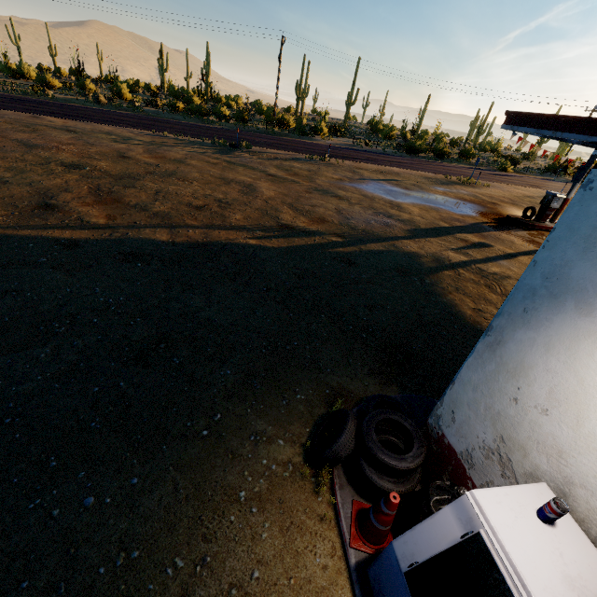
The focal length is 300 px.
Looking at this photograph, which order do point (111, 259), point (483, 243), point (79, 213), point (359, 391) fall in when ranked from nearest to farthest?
1. point (359, 391)
2. point (111, 259)
3. point (79, 213)
4. point (483, 243)

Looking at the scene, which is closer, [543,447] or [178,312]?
[543,447]

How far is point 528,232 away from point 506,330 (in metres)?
15.8

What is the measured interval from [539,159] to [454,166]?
62.2 m

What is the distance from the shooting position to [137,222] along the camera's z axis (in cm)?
884

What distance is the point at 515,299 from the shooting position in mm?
2420

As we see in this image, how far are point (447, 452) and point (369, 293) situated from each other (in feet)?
15.0

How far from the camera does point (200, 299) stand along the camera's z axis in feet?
20.1

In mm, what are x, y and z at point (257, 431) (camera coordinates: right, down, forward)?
(-523, 1713, 3848)

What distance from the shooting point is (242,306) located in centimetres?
614

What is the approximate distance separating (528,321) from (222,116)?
36.1 metres

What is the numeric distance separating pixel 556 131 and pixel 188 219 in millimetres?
15732

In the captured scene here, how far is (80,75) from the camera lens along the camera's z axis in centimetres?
5166

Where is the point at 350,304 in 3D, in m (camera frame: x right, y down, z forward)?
(1.18, 0.14, 6.80)

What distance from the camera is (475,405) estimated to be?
2.75m

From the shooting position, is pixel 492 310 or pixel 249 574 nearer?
pixel 249 574

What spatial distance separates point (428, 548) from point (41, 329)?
5907 mm

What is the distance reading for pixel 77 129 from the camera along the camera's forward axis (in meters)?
17.7

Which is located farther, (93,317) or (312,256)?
(312,256)

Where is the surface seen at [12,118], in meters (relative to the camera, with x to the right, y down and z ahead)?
(-16.84, -10.63, 17.58)

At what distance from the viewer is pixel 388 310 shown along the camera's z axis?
22.4 ft

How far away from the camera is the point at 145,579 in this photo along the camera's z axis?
8.49 feet

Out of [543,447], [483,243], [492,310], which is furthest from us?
[483,243]
